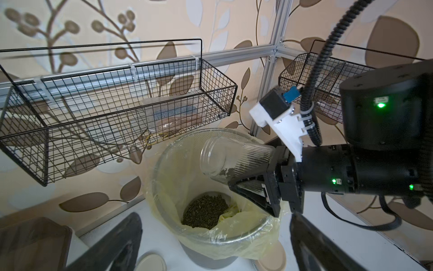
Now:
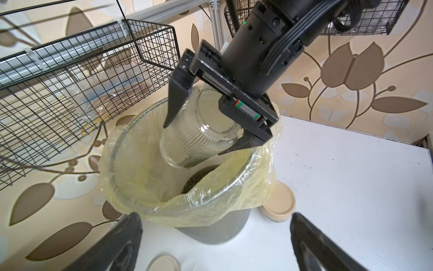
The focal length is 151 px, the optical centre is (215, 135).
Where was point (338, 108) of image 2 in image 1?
hidden
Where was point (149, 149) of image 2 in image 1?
[181, 164]
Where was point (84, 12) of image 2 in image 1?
[175, 45]
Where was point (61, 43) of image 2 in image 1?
[153, 66]
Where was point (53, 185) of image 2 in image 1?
[99, 158]
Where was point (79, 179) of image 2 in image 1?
[117, 160]
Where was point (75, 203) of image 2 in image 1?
[106, 177]
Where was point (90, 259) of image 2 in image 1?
on the gripper
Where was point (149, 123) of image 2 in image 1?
[189, 144]
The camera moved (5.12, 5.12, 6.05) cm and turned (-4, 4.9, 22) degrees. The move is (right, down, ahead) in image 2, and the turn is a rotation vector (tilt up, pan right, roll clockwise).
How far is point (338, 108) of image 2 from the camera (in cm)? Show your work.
In image 1: hidden, so can't triangulate
Depth by eye ≈ 56.8 cm
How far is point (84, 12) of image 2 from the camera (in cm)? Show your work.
In image 1: (175, 45)
Lens distortion: small, but non-square pixels can throw off triangulation
Depth by eye ≈ 30.6 cm
